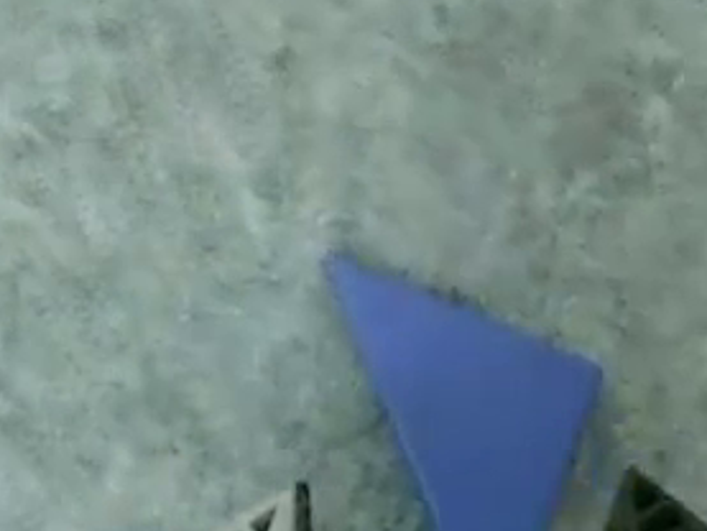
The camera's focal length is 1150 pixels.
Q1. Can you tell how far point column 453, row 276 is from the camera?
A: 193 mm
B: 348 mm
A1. A

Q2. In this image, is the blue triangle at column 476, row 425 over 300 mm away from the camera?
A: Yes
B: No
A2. B

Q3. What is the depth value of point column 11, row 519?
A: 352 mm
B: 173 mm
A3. B

